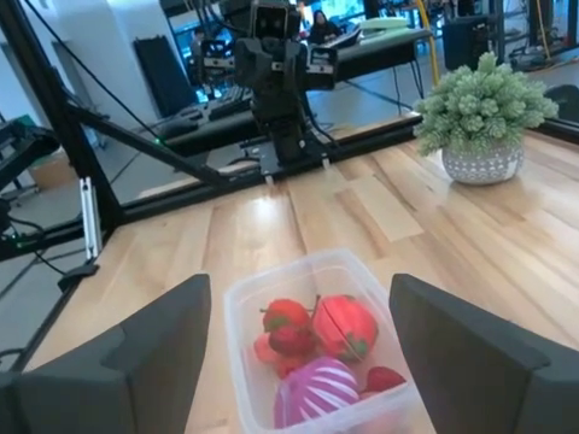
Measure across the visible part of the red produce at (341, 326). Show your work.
True size ≈ 4.8 cm
Opposite edges: (314, 317), (376, 338)
Size in pixels = √((376 - 314)² + (338 - 317)²) = 65 px
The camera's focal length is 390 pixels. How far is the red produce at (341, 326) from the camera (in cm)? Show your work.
Distance from the camera = focal length · true size / size in pixels = 390 · 4.8 / 65 = 28.8 cm
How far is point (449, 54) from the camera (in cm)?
440.2
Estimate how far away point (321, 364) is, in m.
0.248
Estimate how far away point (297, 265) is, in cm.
36.1
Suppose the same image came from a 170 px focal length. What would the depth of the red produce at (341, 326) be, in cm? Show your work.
Distance from the camera = focal length · true size / size in pixels = 170 · 4.8 / 65 = 12.6 cm
